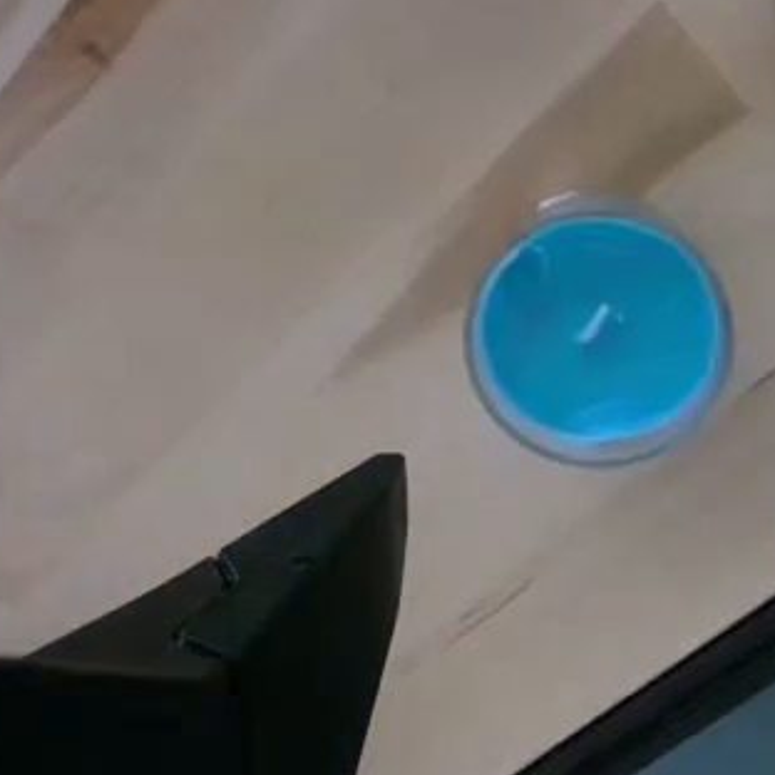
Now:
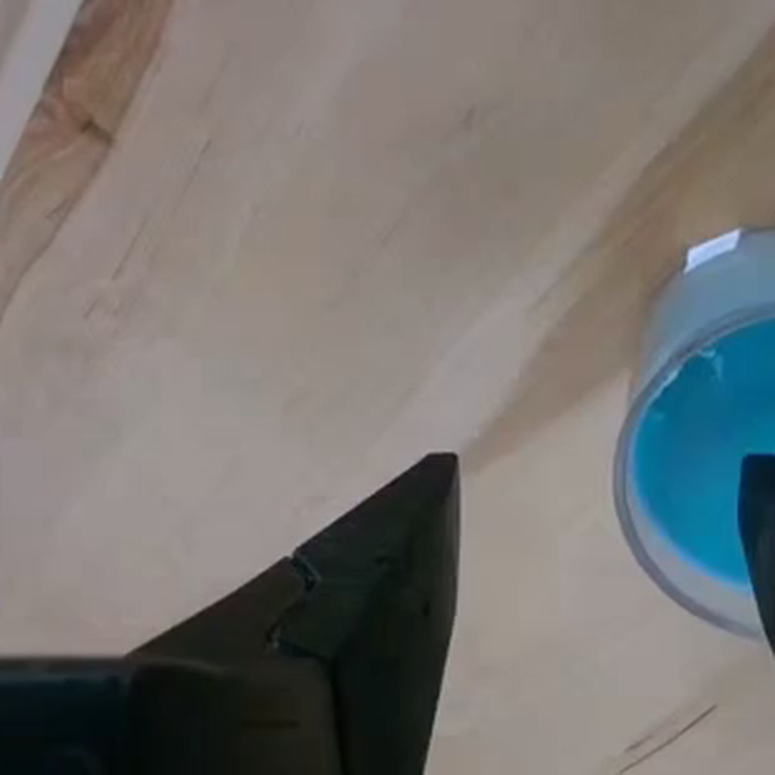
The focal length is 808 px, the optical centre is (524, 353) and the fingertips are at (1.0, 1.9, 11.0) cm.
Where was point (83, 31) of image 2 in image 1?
out of view
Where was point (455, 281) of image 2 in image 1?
[363, 211]
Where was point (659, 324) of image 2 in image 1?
[510, 245]
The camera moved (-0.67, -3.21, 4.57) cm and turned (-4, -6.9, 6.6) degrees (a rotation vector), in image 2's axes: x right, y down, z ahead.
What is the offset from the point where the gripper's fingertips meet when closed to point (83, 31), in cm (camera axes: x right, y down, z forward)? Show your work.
Same point in image 1: out of view, so can't triangulate
Estimated depth ≈ 14.2 cm
Right of the camera ≈ -7.9 cm
Down from the camera ≈ -5.7 cm
From the fingertips = (right, down, depth) − fingertips = (-7.9, -5.7, 14.2) − (1.0, 1.9, 11.0) = (-8.9, -7.6, 3.2) cm
Is that point where the fingertips would close? no
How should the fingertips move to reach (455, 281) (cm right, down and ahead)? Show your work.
Same point in image 1: (363, 211)
Lens distortion: small
Corrected for the turn = (363, 211) rotated by (4, 6.9, -6.6) degrees = (442, 169)
Parallax in y = 169 − 281 = -112 px
Pixels from centre = 169 − 353 = -184 px
Depth = (focal length × move down − pixels from centre × move ahead) ÷ parallax = (808 × (-3.21) − (-184) × 4.57) ÷ (-112) = (-2593.68 − (-840.88)) ÷ (-112) = -1752.8 ÷ (-112) = 15.7 cm
Right of the camera = (x − centre x) × depth ÷ focal length = (455 − 524) × 15.7 ÷ 808 = -1.3 cm
Down from the camera = (y − centre y) × depth ÷ focal length = (281 − 353) × 15.7 ÷ 808 = -1.4 cm
From the fingertips = (right, down, depth) − fingertips = (-1.3, -1.4, 15.7) − (1.0, 1.9, 11.0) = (-2.3, -3.3, 4.7) cm
Is that point where the fingertips would close? no
